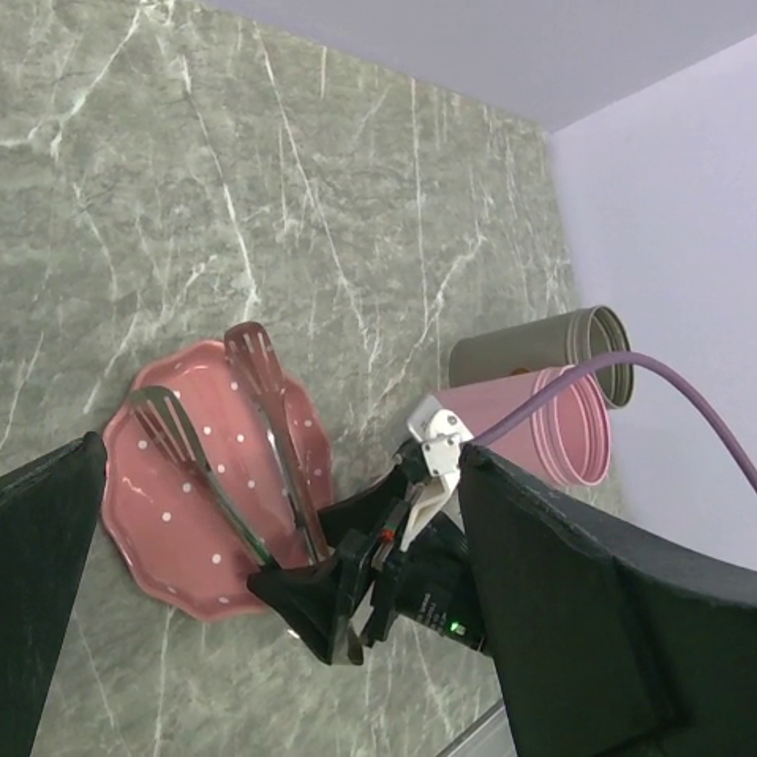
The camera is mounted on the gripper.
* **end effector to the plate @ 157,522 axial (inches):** 4.3
